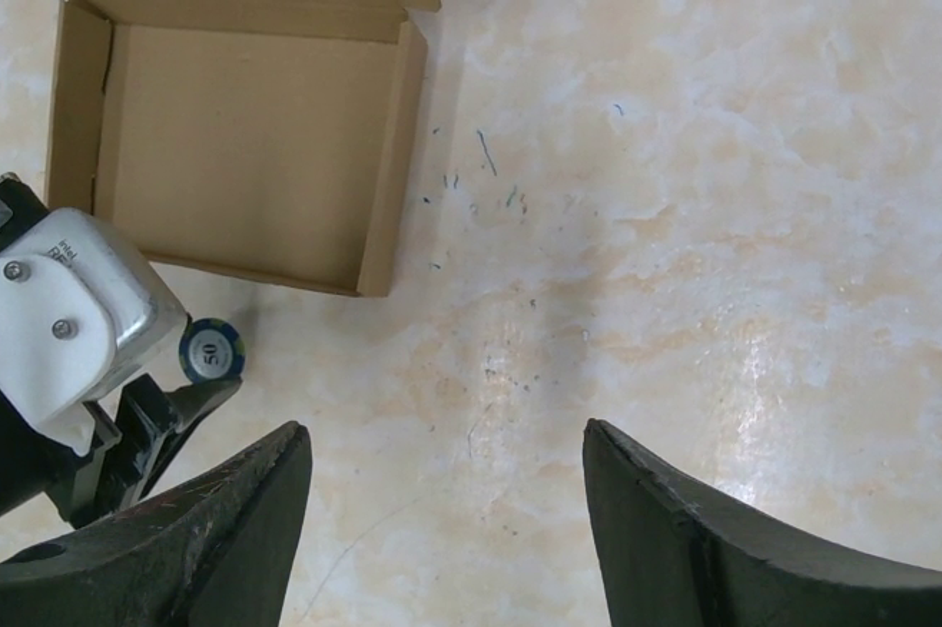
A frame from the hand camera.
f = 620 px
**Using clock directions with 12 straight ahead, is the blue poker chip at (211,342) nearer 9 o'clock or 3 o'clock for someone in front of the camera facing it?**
3 o'clock

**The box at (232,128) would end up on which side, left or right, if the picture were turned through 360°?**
left

